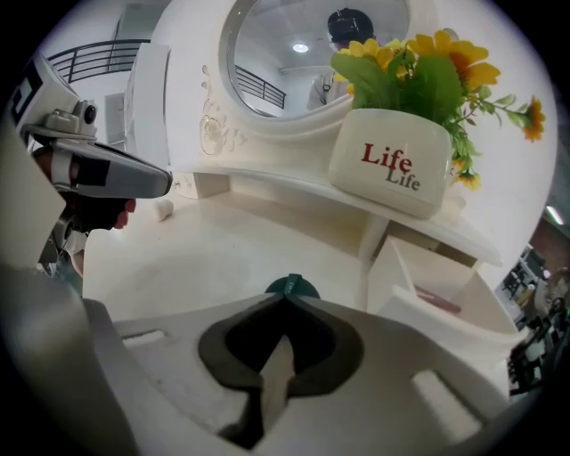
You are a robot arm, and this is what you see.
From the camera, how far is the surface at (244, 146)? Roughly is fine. ~12 inches
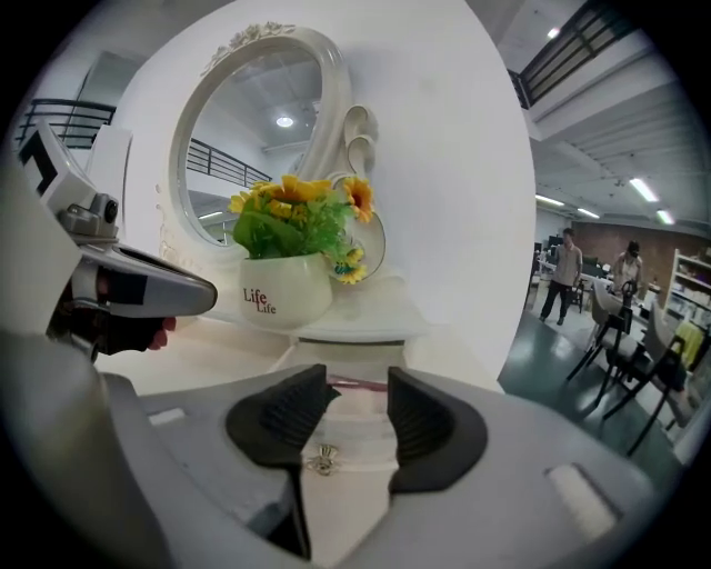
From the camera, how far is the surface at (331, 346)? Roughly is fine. ~8 inches
